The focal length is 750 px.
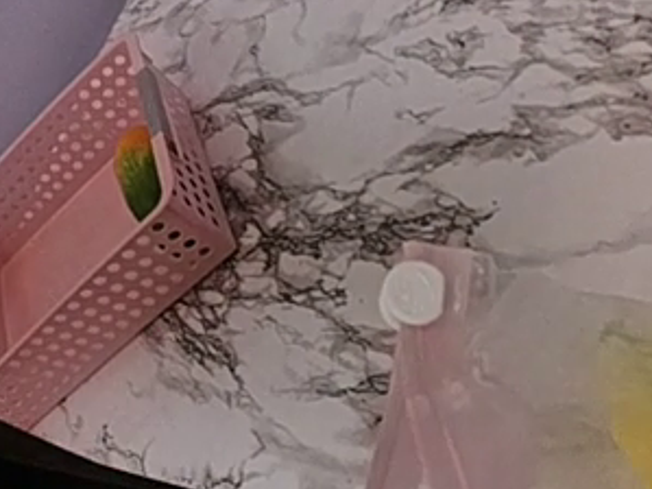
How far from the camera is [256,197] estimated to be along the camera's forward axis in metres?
0.55

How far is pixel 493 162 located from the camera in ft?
1.45

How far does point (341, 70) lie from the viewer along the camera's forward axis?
552 mm

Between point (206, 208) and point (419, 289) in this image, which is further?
point (206, 208)

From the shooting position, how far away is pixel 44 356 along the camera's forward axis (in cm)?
53.2

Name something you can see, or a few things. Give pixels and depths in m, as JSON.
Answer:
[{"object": "basket", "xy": [64, 256], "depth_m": 0.656}]

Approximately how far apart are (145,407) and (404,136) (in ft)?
0.87

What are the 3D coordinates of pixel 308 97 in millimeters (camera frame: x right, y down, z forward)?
(-14, -110, 560)

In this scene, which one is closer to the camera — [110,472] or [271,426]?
[110,472]

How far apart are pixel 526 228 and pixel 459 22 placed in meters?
0.17

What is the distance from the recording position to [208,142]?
0.60 m

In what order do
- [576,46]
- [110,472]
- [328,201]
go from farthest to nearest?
1. [328,201]
2. [576,46]
3. [110,472]

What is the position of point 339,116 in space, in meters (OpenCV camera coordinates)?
(0.009, -0.091, 0.532)

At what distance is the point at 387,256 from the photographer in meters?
0.46

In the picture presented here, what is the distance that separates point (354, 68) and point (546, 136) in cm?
17.2

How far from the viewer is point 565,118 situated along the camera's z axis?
427mm

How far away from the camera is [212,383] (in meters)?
0.50

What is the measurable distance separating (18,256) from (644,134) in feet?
1.90
